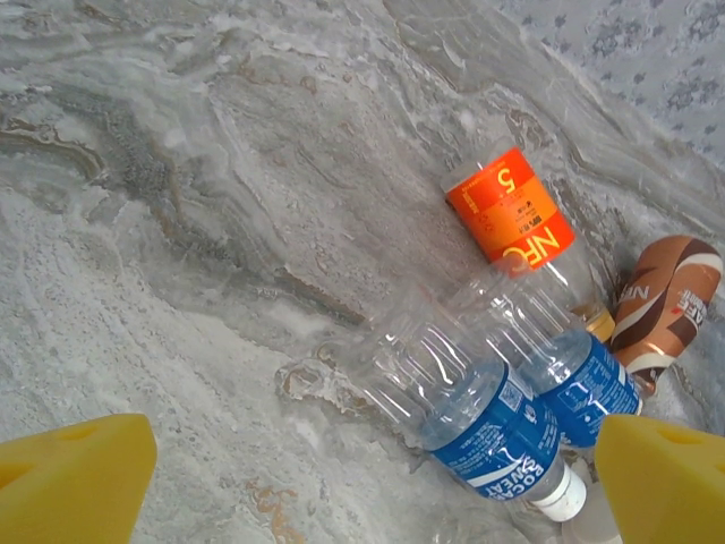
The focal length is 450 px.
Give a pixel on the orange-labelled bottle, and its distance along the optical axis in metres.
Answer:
[510, 215], 0.291 metres

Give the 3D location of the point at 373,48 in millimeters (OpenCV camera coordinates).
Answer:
(4, -186, 367)

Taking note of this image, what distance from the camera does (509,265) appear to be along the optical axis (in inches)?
11.14

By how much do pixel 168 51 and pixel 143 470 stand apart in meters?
0.29

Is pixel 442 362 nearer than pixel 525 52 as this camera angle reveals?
Yes

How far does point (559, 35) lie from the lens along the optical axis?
0.48m

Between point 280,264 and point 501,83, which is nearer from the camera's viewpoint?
point 280,264

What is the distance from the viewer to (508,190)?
28.9 centimetres

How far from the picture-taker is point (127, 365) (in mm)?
224

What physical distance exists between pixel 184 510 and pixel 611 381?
0.24 metres

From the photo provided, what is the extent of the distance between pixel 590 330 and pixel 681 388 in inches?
5.98

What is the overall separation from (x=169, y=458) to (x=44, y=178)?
0.16m

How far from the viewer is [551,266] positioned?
296 mm

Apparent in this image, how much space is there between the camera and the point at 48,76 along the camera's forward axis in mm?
256

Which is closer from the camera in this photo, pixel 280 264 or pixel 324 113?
pixel 280 264

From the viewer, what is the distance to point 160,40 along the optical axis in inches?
11.48

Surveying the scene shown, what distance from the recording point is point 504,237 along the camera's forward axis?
29.8 centimetres

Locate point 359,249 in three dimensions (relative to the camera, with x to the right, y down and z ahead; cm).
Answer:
(-0.6, -1.5, 29.9)

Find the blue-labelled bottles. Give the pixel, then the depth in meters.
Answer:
(499, 425), 0.228 meters
